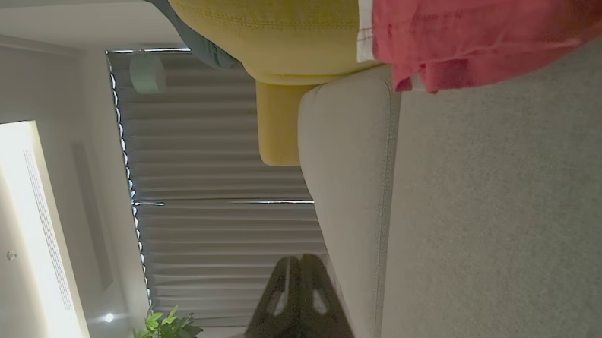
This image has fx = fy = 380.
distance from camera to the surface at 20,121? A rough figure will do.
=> about 279 centimeters
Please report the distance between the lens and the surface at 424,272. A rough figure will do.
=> about 29 centimeters
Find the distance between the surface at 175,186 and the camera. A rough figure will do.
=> about 393 centimeters
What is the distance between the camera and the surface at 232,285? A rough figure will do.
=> about 419 centimeters
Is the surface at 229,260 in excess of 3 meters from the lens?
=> yes
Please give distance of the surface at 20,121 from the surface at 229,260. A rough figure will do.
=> about 229 centimeters
